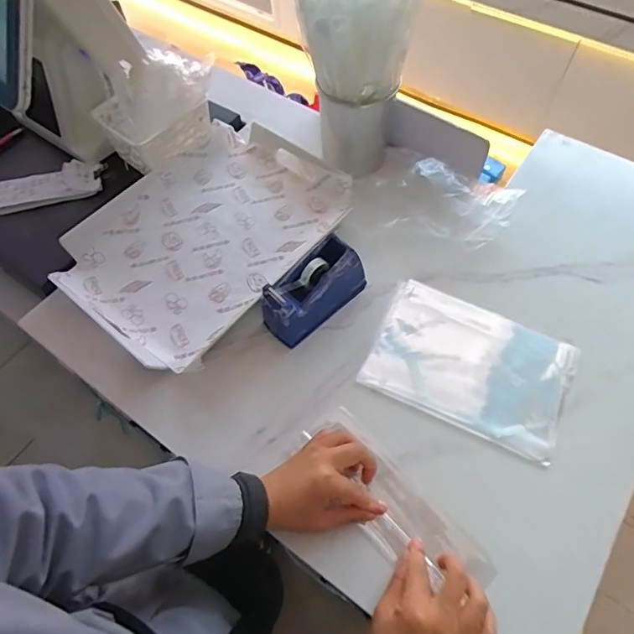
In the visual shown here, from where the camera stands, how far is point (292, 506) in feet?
1.483

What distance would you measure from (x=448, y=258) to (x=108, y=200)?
0.477 meters

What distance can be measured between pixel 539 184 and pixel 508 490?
44.8 centimetres

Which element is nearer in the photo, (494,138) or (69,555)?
(69,555)

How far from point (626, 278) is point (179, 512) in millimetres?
621

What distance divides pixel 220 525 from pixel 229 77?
75.6 centimetres

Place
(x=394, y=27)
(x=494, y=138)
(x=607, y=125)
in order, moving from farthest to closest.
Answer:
(x=607, y=125), (x=494, y=138), (x=394, y=27)

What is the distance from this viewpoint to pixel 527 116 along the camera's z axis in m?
1.827

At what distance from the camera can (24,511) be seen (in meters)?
0.323

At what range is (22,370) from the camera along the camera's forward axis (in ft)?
5.271

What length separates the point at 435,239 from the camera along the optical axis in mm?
643

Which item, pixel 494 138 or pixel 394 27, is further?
pixel 494 138

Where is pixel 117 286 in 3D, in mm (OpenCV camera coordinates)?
(-270, -41, 634)

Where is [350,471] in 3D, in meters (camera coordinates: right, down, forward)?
(0.036, 0.169, 0.513)

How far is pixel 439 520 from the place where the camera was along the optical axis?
491 millimetres

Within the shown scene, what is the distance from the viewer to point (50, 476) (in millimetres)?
362

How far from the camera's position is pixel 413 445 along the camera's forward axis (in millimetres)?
527

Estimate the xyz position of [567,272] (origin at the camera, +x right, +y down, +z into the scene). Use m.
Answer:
(0.340, -0.061, 0.636)

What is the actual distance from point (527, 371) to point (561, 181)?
324 millimetres

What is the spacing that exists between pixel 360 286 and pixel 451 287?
125 mm

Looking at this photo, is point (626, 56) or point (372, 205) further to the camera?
point (626, 56)

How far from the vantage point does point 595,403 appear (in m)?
0.543

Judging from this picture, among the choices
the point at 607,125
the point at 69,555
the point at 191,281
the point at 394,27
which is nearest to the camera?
the point at 69,555
